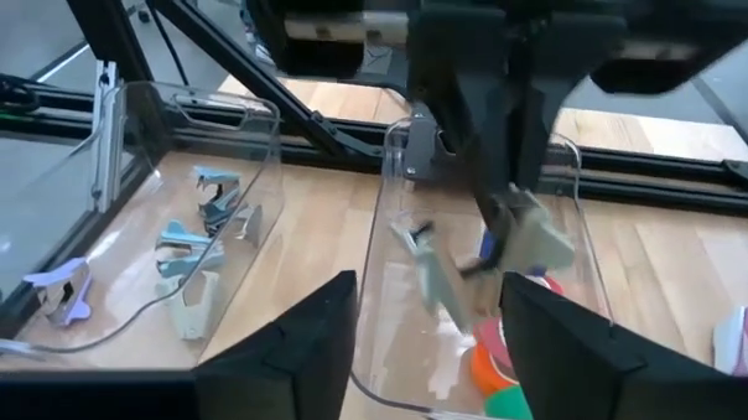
Question: Should the camera swing left or right to bring the purple staple remover toward the centre of the view?
Answer: left

Question: Sweeping your eyes across from the left edge, would the purple staple remover be seen before or after the midpoint?
Answer: before

